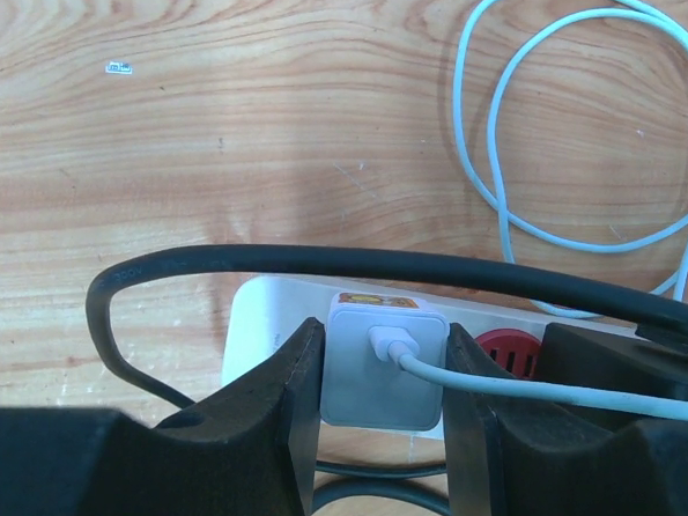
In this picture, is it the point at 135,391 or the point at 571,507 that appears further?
the point at 135,391

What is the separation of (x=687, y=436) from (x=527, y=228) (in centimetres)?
16.7

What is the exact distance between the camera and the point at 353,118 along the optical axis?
189 mm

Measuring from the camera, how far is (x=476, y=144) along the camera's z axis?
0.190 meters

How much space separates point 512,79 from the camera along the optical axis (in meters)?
0.189

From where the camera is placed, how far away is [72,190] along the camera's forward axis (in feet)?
0.622

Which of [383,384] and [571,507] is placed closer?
[571,507]

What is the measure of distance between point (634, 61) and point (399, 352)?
6.32 inches

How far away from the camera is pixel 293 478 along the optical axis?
0.093 metres

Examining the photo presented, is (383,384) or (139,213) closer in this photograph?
(383,384)

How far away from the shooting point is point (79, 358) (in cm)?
19.2

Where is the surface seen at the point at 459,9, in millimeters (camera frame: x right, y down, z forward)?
(44, -95, 188)

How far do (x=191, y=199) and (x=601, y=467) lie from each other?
0.172 metres

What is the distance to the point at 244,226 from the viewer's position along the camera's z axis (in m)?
0.191

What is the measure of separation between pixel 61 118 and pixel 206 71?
0.054 m

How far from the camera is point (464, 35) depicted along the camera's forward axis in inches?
7.34

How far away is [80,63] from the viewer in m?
0.188

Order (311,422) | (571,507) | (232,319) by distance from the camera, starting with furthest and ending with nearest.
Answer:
(232,319), (311,422), (571,507)

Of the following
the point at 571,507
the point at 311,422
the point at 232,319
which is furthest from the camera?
the point at 232,319

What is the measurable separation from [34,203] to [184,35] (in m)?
0.081

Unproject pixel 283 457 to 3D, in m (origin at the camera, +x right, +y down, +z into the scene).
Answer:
(-0.010, 0.034, 0.086)

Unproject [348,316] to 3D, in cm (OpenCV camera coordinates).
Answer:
(0.2, 1.5, 12.8)

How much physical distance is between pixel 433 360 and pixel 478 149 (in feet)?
0.321
